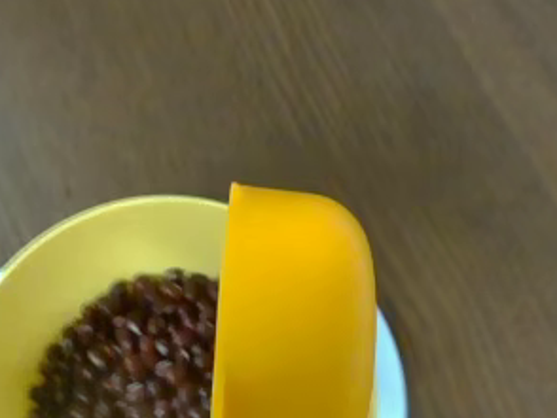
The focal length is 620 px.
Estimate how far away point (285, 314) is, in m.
0.12
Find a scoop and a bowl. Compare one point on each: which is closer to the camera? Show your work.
Scoop: at (298, 284), depth ≈ 11.8 cm
Bowl: at (139, 235), depth ≈ 20.5 cm
Depths: 11.8 < 20.5
Closer to the camera: scoop
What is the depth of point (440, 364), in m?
0.26
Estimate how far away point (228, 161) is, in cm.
29.5
